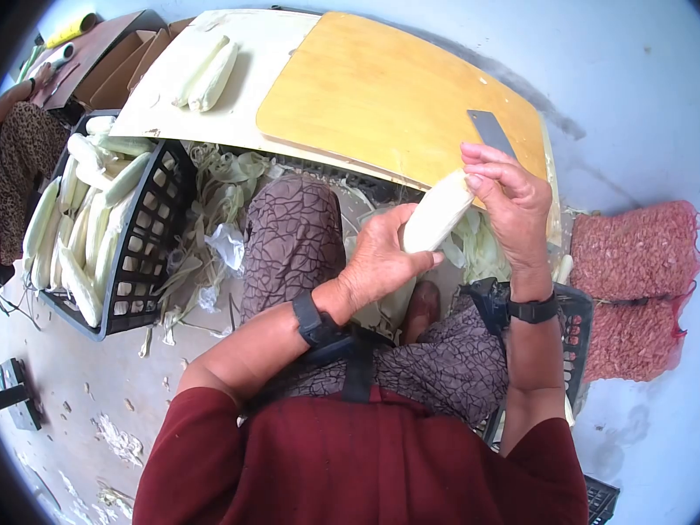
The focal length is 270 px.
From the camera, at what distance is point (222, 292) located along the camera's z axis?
1.969 feet

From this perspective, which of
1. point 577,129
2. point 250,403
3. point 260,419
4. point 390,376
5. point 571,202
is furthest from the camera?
point 571,202

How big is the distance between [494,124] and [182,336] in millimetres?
872

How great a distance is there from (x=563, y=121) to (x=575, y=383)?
756 mm

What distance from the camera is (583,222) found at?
2.502ft

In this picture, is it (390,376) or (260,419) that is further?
(390,376)

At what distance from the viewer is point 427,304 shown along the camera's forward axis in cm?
63.9

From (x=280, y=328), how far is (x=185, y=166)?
523 mm

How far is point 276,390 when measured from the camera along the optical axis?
0.29 metres

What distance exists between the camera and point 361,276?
0.840 ft

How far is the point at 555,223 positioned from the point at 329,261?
0.51m

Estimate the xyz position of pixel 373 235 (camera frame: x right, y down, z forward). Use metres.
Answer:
(0.023, -0.027, 0.264)

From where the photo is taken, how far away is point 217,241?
0.57 m

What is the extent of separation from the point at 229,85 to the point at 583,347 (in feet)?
3.31

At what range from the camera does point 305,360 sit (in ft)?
0.97

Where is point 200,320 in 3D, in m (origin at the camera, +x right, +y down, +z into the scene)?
(-0.370, 0.141, 0.578)

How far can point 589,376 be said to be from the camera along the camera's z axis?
2.071 ft

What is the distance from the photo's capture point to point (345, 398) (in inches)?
10.87

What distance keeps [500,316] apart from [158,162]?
0.60m

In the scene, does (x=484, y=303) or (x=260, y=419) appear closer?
(x=260, y=419)

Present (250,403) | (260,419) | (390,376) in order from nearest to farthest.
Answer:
(260,419)
(250,403)
(390,376)

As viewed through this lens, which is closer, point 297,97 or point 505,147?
point 297,97

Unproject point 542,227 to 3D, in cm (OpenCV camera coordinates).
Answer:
(17.5, -3.2, 20.0)
